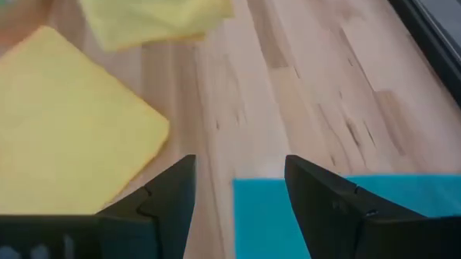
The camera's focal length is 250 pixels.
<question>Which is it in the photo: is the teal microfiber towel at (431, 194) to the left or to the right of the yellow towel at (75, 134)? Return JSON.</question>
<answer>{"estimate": "right"}</answer>
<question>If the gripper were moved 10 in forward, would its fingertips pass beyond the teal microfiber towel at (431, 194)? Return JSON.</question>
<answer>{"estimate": true}</answer>
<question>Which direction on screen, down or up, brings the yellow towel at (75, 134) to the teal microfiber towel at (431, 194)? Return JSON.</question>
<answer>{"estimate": "down"}</answer>
